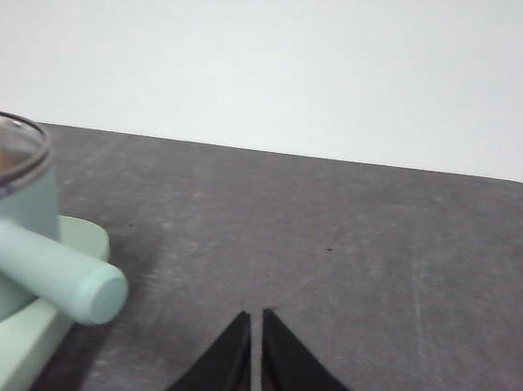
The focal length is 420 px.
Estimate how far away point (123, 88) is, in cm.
70.6
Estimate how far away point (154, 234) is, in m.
0.468
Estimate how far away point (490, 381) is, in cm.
33.6
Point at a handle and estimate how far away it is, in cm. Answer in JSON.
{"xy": [84, 286], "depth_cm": 20.1}
